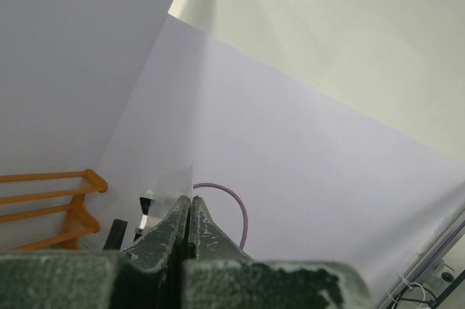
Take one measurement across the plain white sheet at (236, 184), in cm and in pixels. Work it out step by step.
True span ≈ 100.2 cm
Opposite edges: (118, 124), (404, 269)
Apparent span = sqrt((404 - 118)^2 + (269 - 124)^2) = 321 px
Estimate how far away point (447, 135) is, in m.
0.791
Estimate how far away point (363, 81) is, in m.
0.851
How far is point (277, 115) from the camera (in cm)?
89.5
